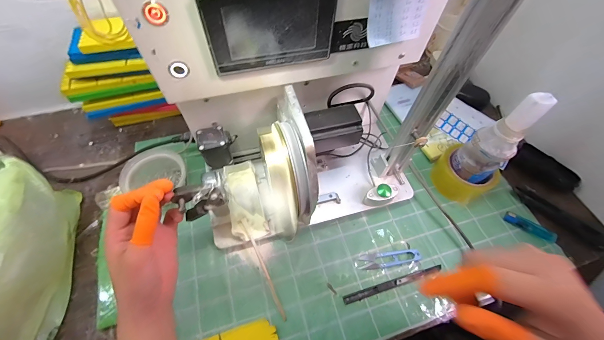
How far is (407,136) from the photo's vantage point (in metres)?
0.38

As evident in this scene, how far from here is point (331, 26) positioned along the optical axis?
29.0 centimetres

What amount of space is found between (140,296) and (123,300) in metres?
0.02

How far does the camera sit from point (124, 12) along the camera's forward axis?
0.23 meters

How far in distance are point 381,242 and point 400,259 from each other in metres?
0.04

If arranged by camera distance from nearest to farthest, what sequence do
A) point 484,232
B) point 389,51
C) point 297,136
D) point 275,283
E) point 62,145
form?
point 297,136 → point 389,51 → point 275,283 → point 484,232 → point 62,145

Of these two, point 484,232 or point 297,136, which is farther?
point 484,232

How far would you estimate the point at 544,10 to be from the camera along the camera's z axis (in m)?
0.48

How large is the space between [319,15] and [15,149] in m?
0.61

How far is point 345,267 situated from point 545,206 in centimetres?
38.2

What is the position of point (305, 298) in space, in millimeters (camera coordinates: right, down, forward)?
(5, 191, 390)

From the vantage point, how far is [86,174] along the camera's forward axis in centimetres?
47.9

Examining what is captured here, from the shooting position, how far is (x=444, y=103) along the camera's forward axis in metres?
0.33

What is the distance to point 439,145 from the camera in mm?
524

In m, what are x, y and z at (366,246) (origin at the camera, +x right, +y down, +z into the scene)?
(0.107, 0.128, 0.437)

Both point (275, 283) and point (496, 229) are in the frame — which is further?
point (496, 229)

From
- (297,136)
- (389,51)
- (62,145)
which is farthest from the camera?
(62,145)

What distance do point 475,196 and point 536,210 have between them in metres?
0.12

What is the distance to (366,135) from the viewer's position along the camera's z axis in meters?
0.52

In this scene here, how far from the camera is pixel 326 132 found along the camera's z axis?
1.328 feet

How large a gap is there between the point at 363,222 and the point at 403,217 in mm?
74

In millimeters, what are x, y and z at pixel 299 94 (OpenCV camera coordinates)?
(-3, -123, 427)

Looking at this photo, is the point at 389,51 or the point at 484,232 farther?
the point at 484,232
